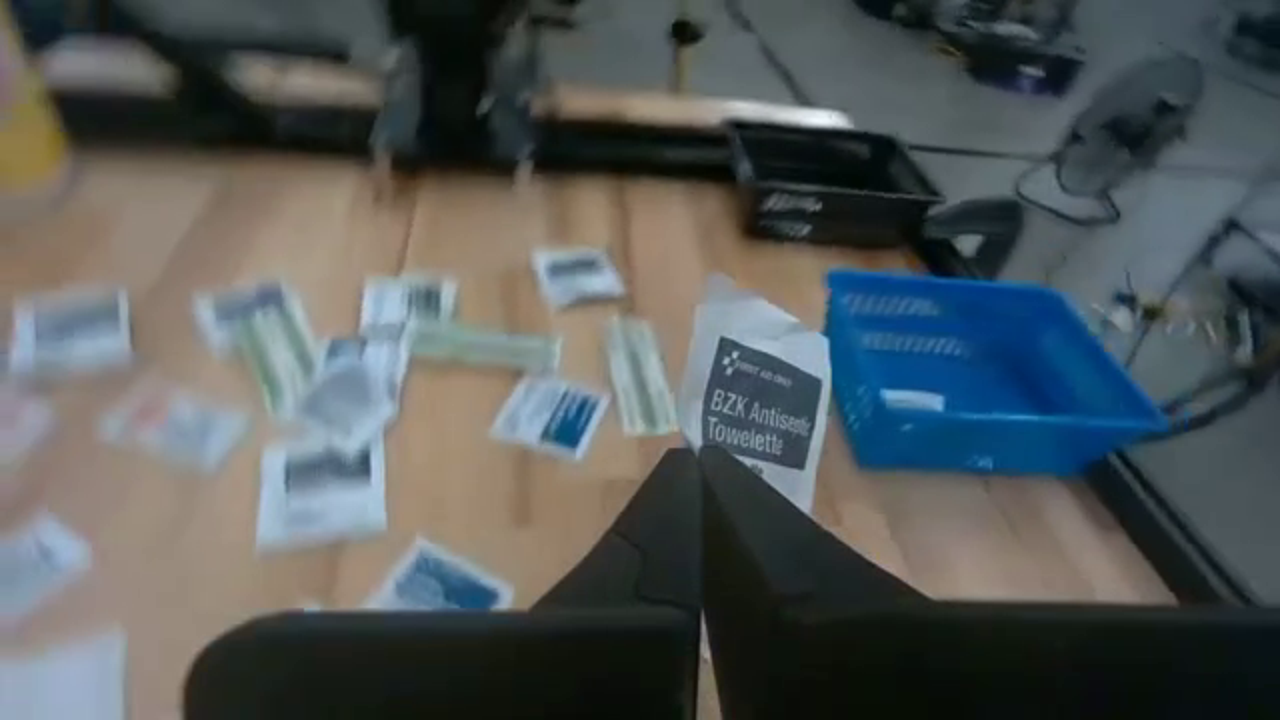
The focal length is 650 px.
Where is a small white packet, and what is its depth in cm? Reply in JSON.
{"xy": [575, 271], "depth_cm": 43.2}
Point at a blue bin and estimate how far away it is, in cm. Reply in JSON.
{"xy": [981, 343], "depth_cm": 40.9}
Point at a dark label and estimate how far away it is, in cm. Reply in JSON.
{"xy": [763, 397], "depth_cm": 12.3}
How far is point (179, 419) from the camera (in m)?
0.31
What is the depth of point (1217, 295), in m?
2.23
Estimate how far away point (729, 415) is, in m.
0.12
